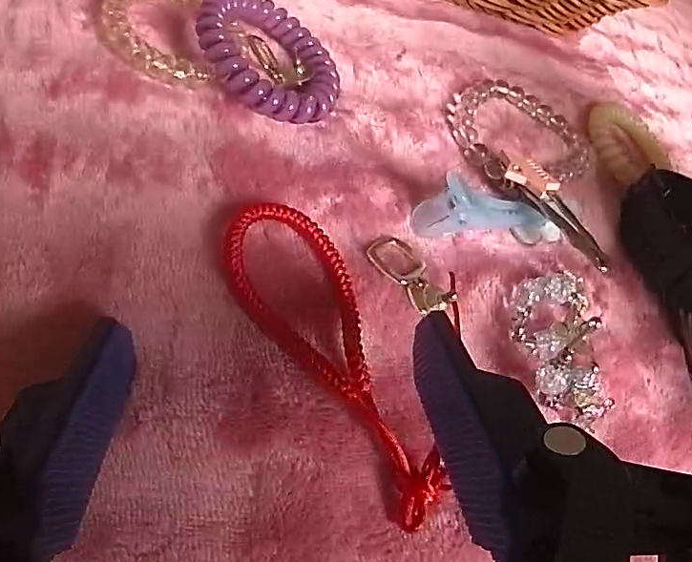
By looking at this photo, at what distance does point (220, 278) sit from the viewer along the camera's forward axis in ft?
0.456

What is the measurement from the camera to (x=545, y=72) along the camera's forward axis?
264 mm

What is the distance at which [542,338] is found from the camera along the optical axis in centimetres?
16.8

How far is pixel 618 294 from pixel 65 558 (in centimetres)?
18.9

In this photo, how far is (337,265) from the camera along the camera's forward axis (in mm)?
151

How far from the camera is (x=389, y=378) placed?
144mm

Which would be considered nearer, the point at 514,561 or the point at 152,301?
the point at 514,561

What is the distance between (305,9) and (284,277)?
0.125 metres

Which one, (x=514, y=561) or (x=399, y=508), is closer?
(x=514, y=561)

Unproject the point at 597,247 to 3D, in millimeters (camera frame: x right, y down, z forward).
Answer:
(90, -9, 198)

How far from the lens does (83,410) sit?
0.088 m

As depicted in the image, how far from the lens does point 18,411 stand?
0.082 metres

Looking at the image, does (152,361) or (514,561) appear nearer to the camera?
(514,561)

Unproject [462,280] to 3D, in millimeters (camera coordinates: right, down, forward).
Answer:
(34, 0, 170)

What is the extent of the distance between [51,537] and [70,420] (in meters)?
0.020

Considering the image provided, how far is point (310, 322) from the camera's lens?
0.470 ft

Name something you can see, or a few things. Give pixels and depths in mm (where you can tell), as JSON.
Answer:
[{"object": "clear bead bracelet", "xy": [128, 40]}, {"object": "crystal clip", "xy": [560, 348], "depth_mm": 167}]

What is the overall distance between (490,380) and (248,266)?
0.070 meters
